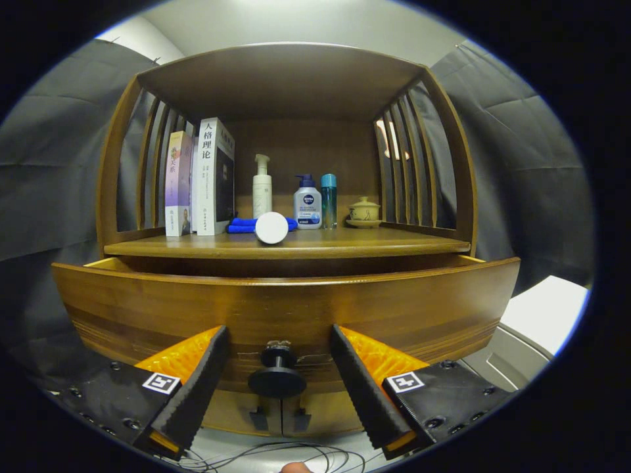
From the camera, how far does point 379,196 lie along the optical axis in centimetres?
62.2

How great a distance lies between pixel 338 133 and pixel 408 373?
28.17 inches

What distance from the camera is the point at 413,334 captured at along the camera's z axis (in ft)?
0.502

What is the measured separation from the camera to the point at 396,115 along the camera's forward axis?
44.9 centimetres

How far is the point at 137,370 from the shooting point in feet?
0.168

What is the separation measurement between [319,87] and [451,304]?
0.536 m

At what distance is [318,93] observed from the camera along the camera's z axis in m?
0.421

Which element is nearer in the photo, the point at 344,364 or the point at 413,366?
the point at 413,366

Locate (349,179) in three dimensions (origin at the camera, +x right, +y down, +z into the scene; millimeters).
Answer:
(109, -204, 643)

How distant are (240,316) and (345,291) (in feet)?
0.243

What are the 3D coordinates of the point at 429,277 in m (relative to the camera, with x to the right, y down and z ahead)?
(0.090, 0.035, 0.148)

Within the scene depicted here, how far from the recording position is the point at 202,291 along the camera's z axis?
0.127 meters

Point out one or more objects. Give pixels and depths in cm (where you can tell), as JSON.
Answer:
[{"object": "lidded cup", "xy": [364, 211], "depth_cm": 56.0}, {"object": "black round knob", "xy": [277, 378], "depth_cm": 9.9}, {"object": "countertop stand upright books", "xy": [203, 177], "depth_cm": 35.0}, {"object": "white pump bottle", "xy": [261, 187], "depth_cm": 51.0}, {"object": "blue-capped bottle", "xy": [308, 203], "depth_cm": 52.8}, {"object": "folded blue cloth", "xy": [242, 225]}]

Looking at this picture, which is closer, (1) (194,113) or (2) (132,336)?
(2) (132,336)

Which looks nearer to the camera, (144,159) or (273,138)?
(144,159)

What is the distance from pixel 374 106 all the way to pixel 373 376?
0.652m

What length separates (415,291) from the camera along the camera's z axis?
14.8cm

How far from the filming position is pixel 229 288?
0.129 m
